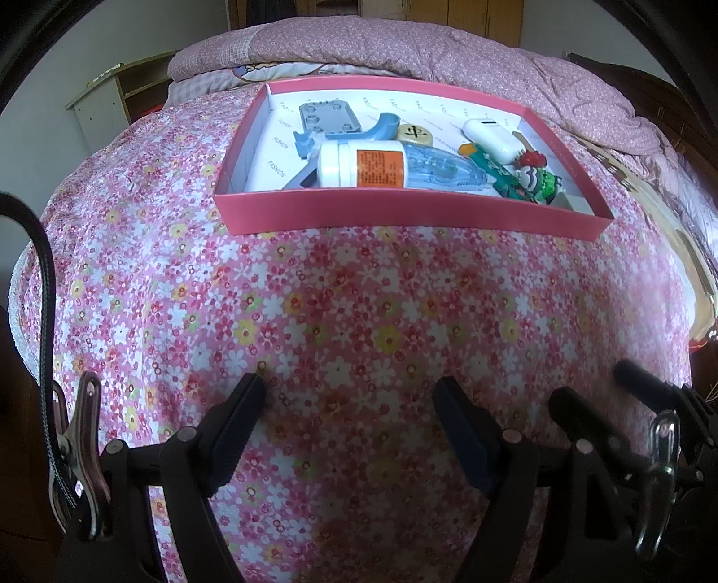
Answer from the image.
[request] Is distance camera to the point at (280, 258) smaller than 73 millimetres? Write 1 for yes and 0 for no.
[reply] 0
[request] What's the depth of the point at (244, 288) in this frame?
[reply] 136 millimetres
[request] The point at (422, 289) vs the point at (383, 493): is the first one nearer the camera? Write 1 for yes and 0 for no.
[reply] 0
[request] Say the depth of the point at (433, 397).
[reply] 109 millimetres
